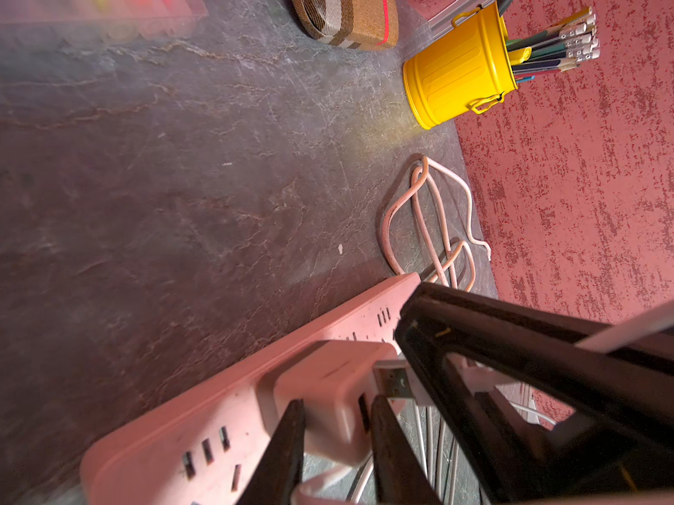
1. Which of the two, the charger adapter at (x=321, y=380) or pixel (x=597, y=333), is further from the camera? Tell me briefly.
The charger adapter at (x=321, y=380) is more distant.
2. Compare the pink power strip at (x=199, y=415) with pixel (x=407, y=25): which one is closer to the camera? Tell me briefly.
It looks like the pink power strip at (x=199, y=415) is nearer.
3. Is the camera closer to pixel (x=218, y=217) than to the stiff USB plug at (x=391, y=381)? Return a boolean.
False
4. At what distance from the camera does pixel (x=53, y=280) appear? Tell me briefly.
9.6 cm from the camera.
